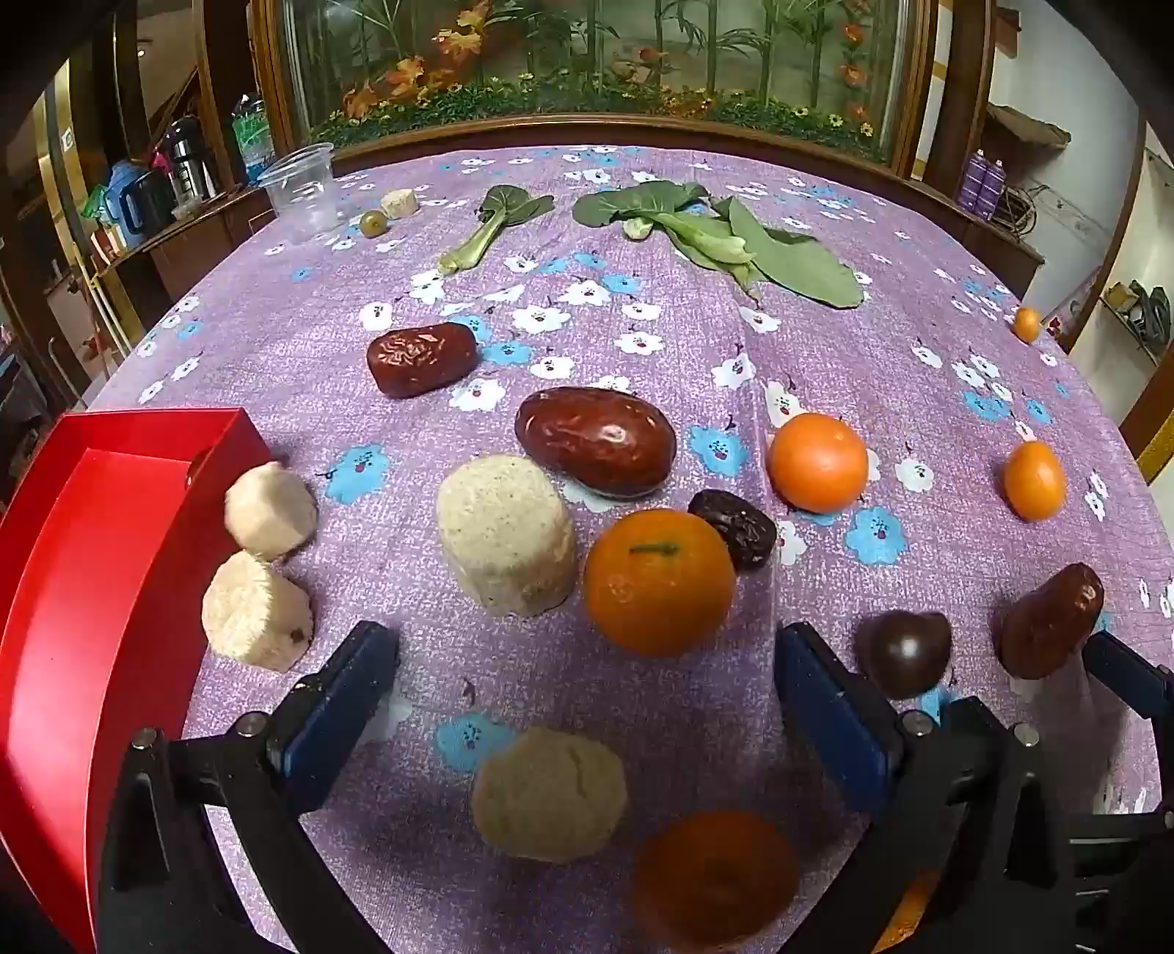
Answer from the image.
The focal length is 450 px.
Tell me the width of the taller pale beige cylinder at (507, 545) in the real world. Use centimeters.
Somewhere near 3.0 cm.
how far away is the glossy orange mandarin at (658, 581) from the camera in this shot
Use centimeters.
About 9.3 cm from the camera.
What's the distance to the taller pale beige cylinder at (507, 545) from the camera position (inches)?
3.8 in, roughly.
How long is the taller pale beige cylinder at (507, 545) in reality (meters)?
I'd guess 0.042 m.
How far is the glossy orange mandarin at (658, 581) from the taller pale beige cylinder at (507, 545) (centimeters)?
About 3.3 cm apart.
